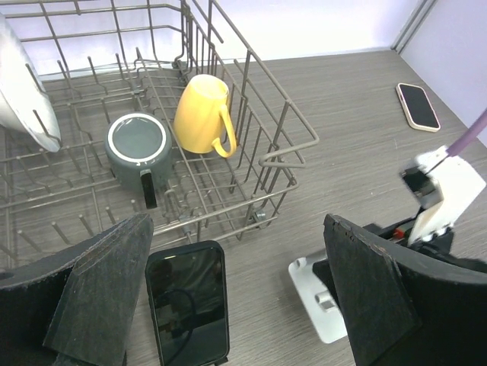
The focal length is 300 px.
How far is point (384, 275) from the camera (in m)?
0.09
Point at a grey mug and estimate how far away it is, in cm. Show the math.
Pixel: (138, 140)
Opposite edges: (138, 113), (138, 191)
Size in pixels = 191 - 113 = 78 px
True size ≈ 10.7 cm
Depth = focal length * true size / size in pixels = 300 * 10.7 / 78 = 41.2 cm
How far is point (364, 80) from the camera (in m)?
0.76
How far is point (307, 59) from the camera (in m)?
0.77
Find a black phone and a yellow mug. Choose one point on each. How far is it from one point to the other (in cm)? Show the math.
Black phone: at (185, 276), depth ≈ 27.9 cm
Yellow mug: at (202, 118), depth ≈ 43.4 cm
Offset in the image plane ≈ 18.2 cm
Depth offset = 43.4 - 27.9 = 15.5 cm
Distance = sqrt(offset in the image plane^2 + depth offset^2) = sqrt(18.2^2 + 15.5^2) = 23.9 cm
